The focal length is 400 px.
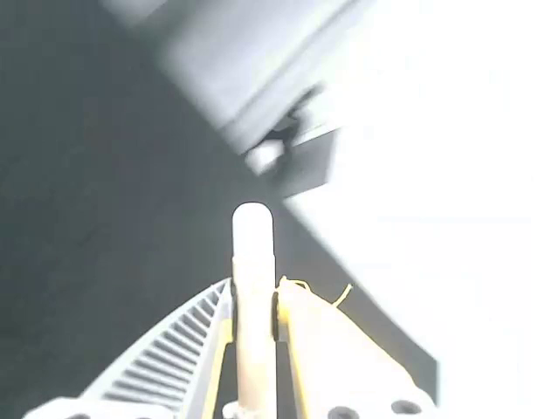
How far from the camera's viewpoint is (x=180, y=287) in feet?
1.05

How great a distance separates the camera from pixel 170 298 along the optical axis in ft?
1.02

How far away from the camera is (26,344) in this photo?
234 mm

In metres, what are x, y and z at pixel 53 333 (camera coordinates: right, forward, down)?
(-0.134, 0.247, 0.079)

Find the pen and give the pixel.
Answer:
(253, 250)

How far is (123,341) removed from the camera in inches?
10.94

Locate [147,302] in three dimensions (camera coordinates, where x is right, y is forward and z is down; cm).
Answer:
(-9.1, 29.5, 7.2)

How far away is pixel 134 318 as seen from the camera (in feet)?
0.94

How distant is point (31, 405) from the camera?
0.23 meters

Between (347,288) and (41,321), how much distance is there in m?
0.35

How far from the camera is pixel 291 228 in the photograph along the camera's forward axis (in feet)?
1.48

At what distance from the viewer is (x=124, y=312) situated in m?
0.28
